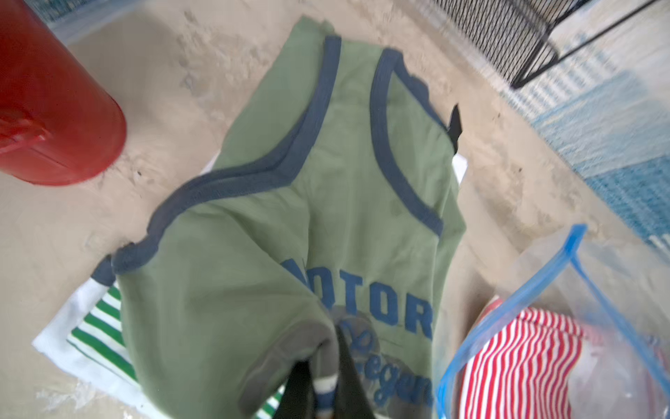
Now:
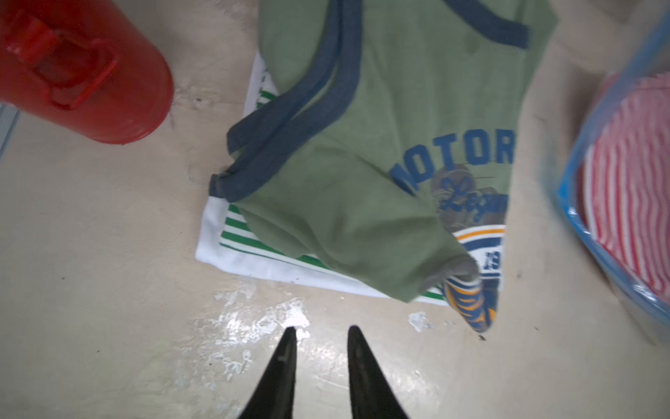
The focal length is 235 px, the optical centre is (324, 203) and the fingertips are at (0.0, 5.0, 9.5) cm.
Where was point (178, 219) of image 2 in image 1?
[47, 284]
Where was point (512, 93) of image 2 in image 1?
[427, 266]
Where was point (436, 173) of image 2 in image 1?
[335, 307]
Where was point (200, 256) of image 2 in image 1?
[39, 343]
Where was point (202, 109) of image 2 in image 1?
[138, 183]
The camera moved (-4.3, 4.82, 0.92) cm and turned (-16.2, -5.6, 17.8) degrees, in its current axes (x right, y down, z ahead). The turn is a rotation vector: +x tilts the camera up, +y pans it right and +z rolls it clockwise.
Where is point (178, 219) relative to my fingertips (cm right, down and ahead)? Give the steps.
Same point in image 1: (47, 284)
Lens distortion: small
With the camera's turn undone = (47, 284) rotated by (16.2, 5.6, -17.8) degrees = (138, 274)
Parallax in y = 274 - 219 = 55 px
Pixels from centre = 274 - 203 = 71 px
Depth = (focal length * move down - pixels from centre * move ahead) / parallax = (235 * 4.82 - 71 * 0.92) / 55 = (1132.7 - 65.32) / 55 = 1067.38 / 55 = 19.4 cm
Right of the camera = (x - centre x) * depth / focal length = (178 - 324) * 19.4 / 235 = -12.1 cm
Down from the camera = (y - centre y) * depth / focal length = (219 - 203) * 19.4 / 235 = 1.3 cm
Offset = (right, down, depth) - fingertips = (-12.1, 1.3, 19.4) - (0.0, 5.0, 9.5) = (-12.1, -3.7, 9.9) cm
Would closing now pinch that exact spot? no
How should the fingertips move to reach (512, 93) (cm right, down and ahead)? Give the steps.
Same point in image 1: (427, 266)
Lens distortion: small, but non-square pixels can throw off triangulation
Depth by eye: about 19.2 cm
Right of the camera: about 15.5 cm
Down from the camera: about -8.5 cm
Offset = (right, down, depth) - fingertips = (15.5, -8.5, 19.2) - (0.0, 5.0, 9.5) = (15.5, -13.5, 9.7) cm
Would closing now pinch that exact spot? no
